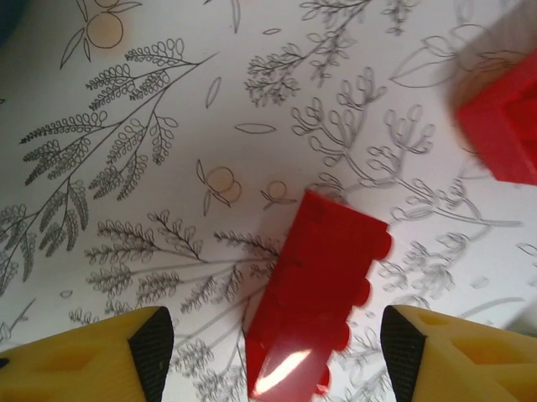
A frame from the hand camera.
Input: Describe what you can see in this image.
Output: A red toy brick lies between two yellow gripper fingers with dark tips, on a white surface printed with leafy branches and small flowers. Part of another red block shows at the right edge, and dark shapes are cut off at the upper left corner and near the right edge.
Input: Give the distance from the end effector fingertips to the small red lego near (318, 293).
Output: About 0.014 metres
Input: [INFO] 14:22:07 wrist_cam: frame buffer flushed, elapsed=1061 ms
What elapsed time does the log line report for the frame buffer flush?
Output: The log line reports an elapsed time of 1061 ms.
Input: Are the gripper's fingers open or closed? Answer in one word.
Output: Open
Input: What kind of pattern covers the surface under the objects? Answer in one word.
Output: Botanical
